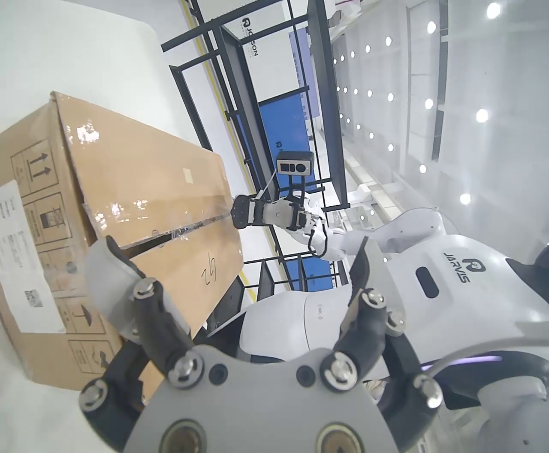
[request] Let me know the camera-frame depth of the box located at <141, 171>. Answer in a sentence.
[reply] The distance from the camera to the box located at <141, 171> comes out to 195mm.
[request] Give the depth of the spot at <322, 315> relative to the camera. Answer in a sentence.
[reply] The spot at <322, 315> lies at roughly 475mm from the camera.
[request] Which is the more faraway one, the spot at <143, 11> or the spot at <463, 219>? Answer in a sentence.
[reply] Of the spot at <143, 11> and the spot at <463, 219>, the more remote from the camera is the spot at <463, 219>.
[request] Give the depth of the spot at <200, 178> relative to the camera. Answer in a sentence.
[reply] The spot at <200, 178> appears at a camera distance of 317mm.
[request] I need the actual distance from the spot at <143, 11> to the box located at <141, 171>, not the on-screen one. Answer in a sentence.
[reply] The spot at <143, 11> and the box located at <141, 171> sit about 2178mm from each other.
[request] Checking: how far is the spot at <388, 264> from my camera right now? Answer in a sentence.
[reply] The spot at <388, 264> has a depth from the camera of 471mm.
